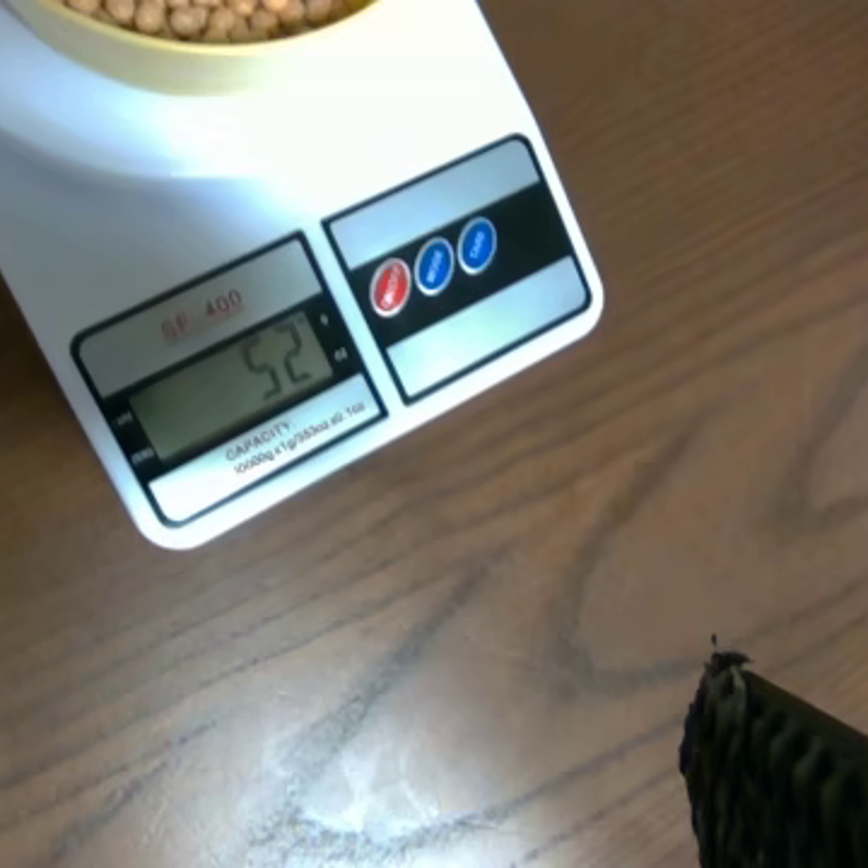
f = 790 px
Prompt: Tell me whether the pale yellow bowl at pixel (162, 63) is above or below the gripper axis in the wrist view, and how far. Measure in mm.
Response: Moving 70 mm up aligns it.

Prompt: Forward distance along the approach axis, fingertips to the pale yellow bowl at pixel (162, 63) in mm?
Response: 103 mm forward.

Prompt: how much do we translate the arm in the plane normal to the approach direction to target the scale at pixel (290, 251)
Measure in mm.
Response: 11 mm left and 24 mm up should do it.

